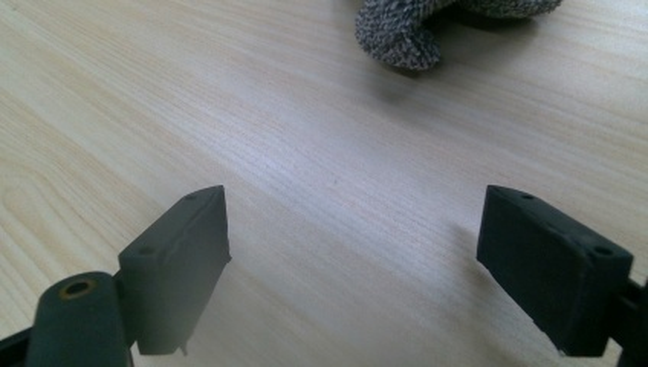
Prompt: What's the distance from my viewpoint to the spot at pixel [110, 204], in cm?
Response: I'd estimate 14.0 cm.

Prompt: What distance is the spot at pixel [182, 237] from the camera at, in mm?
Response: Maybe 70 mm.

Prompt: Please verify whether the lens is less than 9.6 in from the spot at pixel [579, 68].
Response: yes

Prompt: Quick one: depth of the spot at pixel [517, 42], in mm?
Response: About 144 mm from the camera.

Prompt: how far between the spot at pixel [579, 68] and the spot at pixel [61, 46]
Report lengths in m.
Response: roughly 0.259 m

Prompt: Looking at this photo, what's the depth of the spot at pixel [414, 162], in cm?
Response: Approximately 12.9 cm.

